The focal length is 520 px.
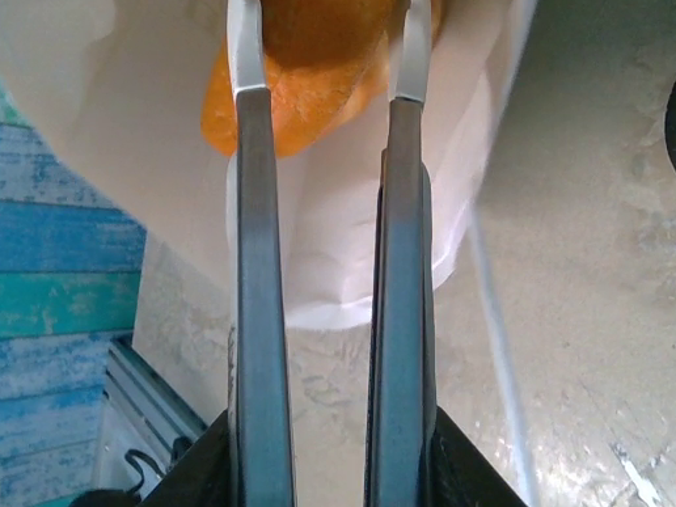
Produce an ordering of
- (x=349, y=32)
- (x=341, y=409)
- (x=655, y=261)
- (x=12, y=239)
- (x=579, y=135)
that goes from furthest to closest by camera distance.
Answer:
(x=12, y=239)
(x=341, y=409)
(x=579, y=135)
(x=655, y=261)
(x=349, y=32)

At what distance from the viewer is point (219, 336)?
472 mm

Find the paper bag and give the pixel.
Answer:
(117, 64)

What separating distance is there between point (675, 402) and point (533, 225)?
0.098m

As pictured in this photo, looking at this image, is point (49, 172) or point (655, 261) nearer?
point (655, 261)

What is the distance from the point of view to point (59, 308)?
2.012 feet

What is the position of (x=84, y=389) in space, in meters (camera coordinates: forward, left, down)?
(0.664, 0.334, 0.180)

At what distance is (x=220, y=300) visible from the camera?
1.550ft

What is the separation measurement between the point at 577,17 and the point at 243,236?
23.2cm

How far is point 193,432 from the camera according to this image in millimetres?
506

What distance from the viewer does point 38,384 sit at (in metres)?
0.620

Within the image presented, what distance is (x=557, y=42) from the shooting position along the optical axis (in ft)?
0.835

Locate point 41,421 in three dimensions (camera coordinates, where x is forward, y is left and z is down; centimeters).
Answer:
(63.3, 37.5, 21.2)

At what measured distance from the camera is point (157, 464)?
55.2 cm

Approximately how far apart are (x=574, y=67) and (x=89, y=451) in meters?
0.731

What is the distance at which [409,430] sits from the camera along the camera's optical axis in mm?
81

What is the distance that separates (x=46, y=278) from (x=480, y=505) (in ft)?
2.111

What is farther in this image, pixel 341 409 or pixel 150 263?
pixel 150 263
